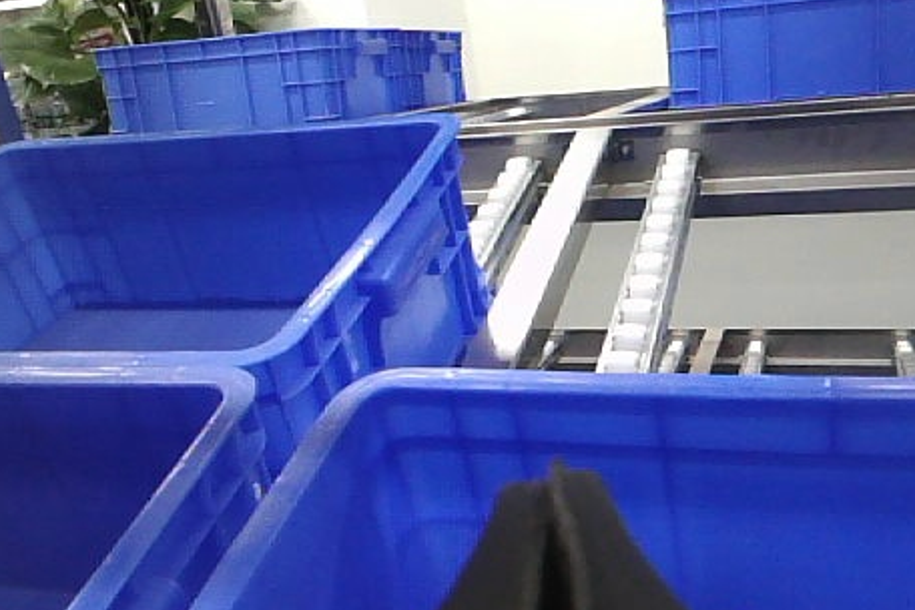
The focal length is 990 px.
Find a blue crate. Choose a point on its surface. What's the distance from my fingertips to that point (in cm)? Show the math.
Where the fingertips would meet: pixel (556, 553), depth ≈ 11.7 cm
Blue crate: pixel (281, 79), depth ≈ 158.6 cm
Ahead = object depth - fingertip depth = 158.6 - 11.7 = 146.9 cm
Right of the fingertips ≈ -40.2 cm
Down from the fingertips ≈ -35.6 cm
Total distance = sqrt(ahead^2 + right^2 + down^2) = sqrt(146.9^2 + (-40.2)^2 + (-35.6)^2) = 156.4 cm
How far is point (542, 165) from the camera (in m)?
1.11
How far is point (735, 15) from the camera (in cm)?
141.0
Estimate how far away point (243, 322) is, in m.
0.86
